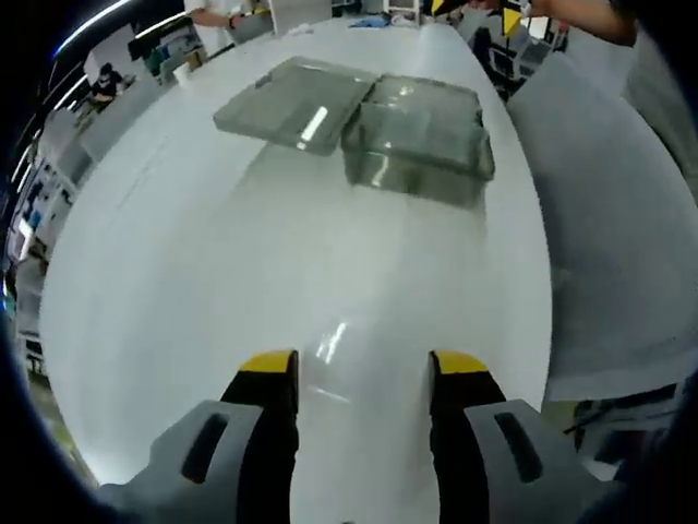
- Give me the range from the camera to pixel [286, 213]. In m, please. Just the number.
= 0.185
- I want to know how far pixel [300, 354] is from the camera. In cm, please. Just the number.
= 13.7
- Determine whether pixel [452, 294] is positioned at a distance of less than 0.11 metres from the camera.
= No
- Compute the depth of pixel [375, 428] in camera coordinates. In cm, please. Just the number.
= 11.4
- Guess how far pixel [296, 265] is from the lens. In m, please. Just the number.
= 0.164
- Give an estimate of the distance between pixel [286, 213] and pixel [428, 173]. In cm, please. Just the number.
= 11.7
